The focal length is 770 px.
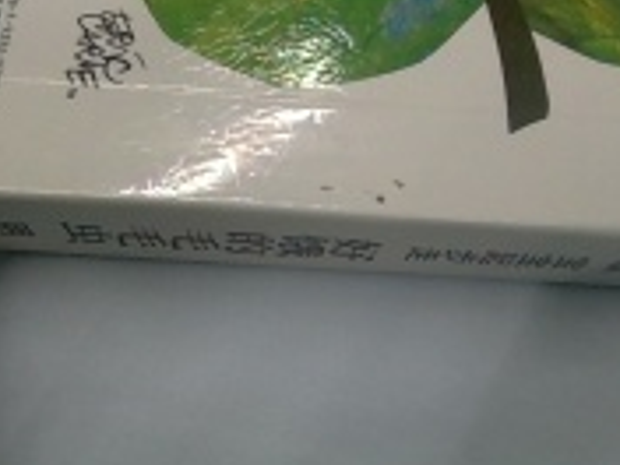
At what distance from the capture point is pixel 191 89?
0.094 meters

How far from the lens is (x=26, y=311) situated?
0.317 feet

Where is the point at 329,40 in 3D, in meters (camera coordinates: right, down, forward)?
(0.002, -0.023, 0.090)

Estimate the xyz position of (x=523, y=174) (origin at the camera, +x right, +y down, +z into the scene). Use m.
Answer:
(0.025, -0.007, 0.093)

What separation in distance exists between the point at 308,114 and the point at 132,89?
0.022 metres

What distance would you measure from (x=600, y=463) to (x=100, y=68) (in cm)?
7.9

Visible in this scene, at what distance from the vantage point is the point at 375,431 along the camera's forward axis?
0.312ft

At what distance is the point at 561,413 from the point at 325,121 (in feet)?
0.156

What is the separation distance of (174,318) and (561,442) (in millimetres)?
51

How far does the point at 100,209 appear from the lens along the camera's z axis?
88 millimetres

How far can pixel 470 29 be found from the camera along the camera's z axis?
91 mm

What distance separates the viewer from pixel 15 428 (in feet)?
0.298

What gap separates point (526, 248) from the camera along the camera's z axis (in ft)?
0.312

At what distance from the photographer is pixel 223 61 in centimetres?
9.6

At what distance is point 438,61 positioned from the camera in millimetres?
89

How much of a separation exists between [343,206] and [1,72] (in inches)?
1.77

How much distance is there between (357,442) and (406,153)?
0.118 ft

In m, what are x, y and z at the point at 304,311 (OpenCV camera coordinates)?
(-0.001, 0.010, 0.101)
